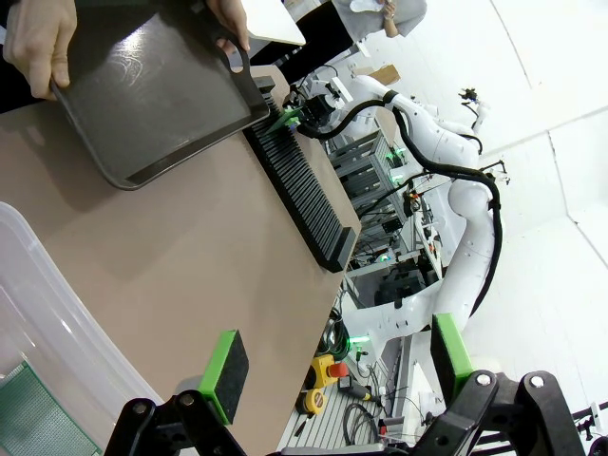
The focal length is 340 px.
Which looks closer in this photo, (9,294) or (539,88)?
(9,294)

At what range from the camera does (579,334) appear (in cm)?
233.9

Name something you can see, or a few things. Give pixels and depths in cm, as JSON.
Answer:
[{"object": "box wall", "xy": [38, 314], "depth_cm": 24.3}]

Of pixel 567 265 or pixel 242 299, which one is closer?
pixel 242 299

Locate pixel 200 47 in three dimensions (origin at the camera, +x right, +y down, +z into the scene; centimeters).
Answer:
(-18.0, -32.7, 52.8)

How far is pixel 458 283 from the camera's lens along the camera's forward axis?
850 mm

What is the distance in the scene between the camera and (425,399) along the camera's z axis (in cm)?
130.1

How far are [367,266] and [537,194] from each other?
2.75 m

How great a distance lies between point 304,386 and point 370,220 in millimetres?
2208

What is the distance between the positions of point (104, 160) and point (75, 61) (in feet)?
0.46

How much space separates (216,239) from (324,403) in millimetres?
546

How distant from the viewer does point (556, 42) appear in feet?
9.20

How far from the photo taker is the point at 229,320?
49.9 centimetres

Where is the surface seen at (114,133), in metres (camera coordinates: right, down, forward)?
(-0.230, -0.121, 0.364)

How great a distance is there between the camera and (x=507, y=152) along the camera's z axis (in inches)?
146.64

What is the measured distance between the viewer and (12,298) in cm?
23.9

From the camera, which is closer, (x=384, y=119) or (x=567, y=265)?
(x=384, y=119)

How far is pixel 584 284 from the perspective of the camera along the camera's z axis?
8.953ft
